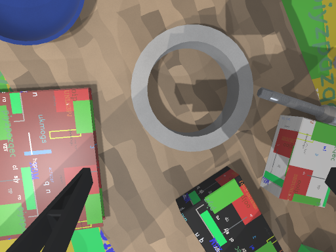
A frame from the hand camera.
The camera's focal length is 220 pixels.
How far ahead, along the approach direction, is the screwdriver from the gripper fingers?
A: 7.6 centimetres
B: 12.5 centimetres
B

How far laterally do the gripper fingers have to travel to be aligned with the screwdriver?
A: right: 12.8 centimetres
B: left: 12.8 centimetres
A

